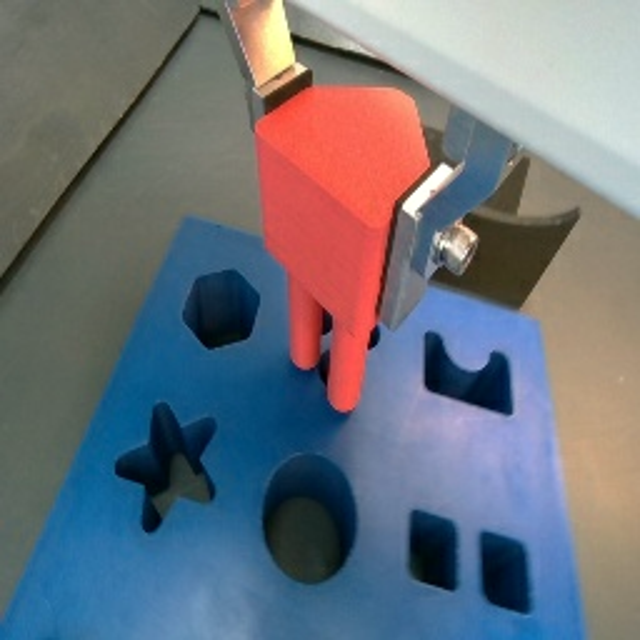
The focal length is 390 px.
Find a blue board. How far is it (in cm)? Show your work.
Pixel: (438, 503)
Edge pixels: (88, 430), (553, 430)
Apparent size = 553 − 88 = 465 px
True size ≈ 23.2 cm
Depth = focal length × true size ÷ apparent size = 390 × 23.2 ÷ 465 = 19.5 cm
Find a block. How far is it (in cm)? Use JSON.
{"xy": [333, 163], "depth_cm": 12.1}
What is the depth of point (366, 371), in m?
0.21
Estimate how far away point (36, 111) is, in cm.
29.2
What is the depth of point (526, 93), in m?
0.06
